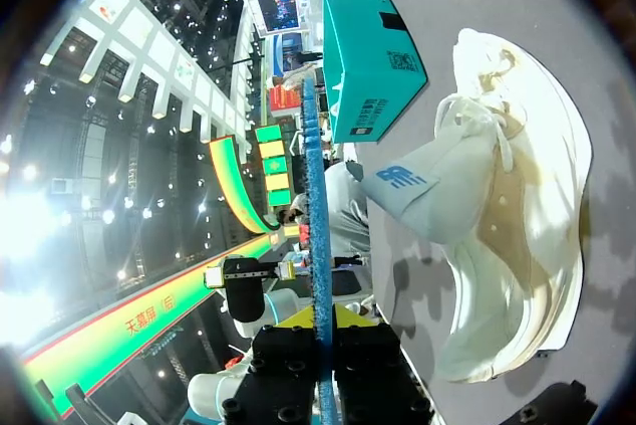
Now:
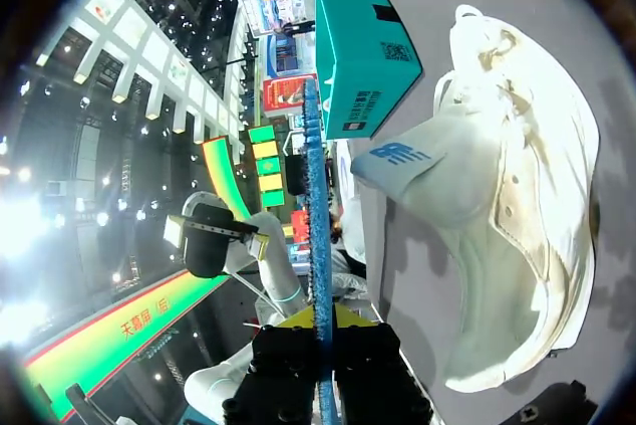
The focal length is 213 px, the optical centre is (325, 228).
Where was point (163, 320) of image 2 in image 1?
[167, 317]
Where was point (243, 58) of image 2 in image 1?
[249, 58]
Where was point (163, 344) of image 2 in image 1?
[167, 341]
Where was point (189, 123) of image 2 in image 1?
[195, 122]
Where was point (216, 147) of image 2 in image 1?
[222, 146]
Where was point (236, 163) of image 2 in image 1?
[242, 162]
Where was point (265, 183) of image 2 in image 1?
[271, 182]
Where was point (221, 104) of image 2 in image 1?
[227, 104]
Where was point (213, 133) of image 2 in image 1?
[219, 132]
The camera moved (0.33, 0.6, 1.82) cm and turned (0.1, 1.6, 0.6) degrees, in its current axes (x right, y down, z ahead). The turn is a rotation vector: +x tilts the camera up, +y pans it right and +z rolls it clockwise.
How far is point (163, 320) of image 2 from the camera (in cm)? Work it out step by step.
Same point in image 1: (167, 317)
Lens distortion: too large to triangulate
Estimated depth ≈ 408.0 cm
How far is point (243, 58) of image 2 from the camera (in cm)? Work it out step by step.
Same point in image 1: (249, 58)
Lens distortion: too large to triangulate
Estimated depth ≈ 672.1 cm
